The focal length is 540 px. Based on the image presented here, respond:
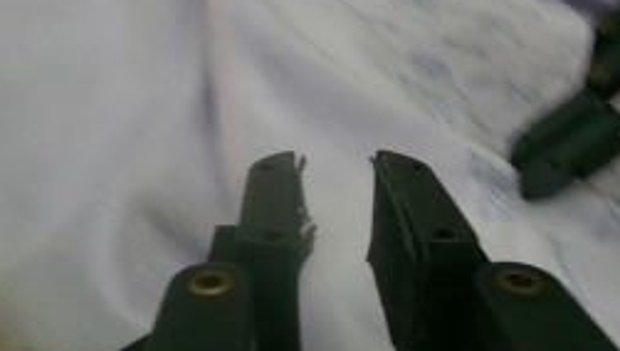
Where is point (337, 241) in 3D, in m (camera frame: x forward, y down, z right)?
(0.174, 0.021, 0.009)

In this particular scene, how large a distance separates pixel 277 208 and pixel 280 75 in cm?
13.2

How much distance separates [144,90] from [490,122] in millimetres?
159

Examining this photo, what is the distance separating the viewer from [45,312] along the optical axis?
12.3 cm

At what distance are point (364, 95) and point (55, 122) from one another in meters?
0.117

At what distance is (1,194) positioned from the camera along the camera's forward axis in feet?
0.480

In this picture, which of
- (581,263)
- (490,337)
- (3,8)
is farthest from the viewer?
(581,263)

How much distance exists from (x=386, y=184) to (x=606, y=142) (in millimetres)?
148

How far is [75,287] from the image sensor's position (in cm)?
13.0

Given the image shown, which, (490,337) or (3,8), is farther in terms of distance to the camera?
(3,8)

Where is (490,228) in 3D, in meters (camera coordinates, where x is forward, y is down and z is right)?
(0.203, 0.020, 0.067)

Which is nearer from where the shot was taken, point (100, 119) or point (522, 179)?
point (100, 119)

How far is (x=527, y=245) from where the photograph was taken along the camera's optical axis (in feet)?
0.676

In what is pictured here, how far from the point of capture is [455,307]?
0.075m

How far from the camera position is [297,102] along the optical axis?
20.4cm

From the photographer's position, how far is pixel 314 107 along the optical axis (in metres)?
0.205

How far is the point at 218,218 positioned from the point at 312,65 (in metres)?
0.085

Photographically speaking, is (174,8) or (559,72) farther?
(559,72)

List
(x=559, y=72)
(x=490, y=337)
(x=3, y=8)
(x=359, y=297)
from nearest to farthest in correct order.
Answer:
1. (x=490, y=337)
2. (x=359, y=297)
3. (x=3, y=8)
4. (x=559, y=72)

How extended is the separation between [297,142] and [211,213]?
1.83 inches

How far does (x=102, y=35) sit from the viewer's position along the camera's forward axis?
19.6 centimetres

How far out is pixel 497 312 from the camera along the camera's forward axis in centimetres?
6.4

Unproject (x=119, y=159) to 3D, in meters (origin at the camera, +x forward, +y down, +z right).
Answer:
(0.167, -0.005, -0.060)
